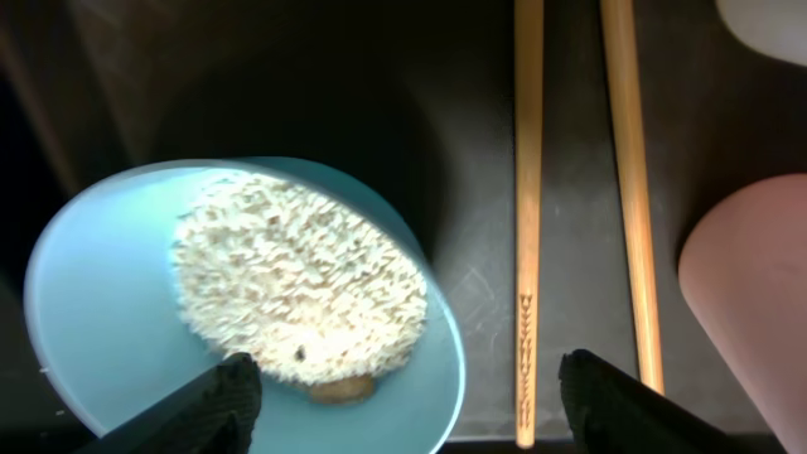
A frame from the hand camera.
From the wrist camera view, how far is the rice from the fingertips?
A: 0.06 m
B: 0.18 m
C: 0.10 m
A
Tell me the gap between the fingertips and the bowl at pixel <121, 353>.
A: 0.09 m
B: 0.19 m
A
